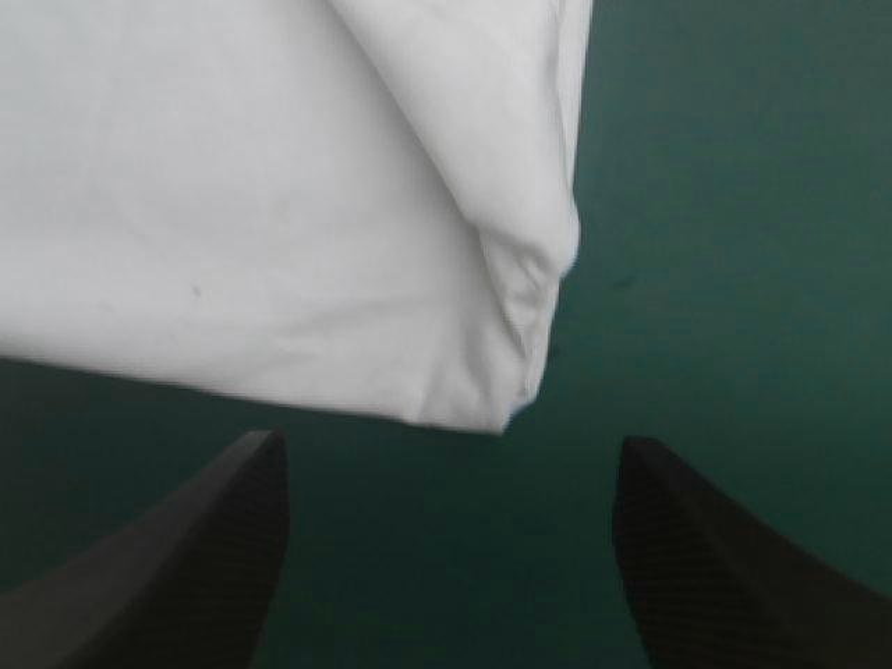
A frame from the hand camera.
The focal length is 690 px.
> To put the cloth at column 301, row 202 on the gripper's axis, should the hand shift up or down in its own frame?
Up
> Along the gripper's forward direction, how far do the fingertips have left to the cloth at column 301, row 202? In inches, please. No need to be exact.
4in
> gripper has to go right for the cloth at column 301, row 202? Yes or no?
No
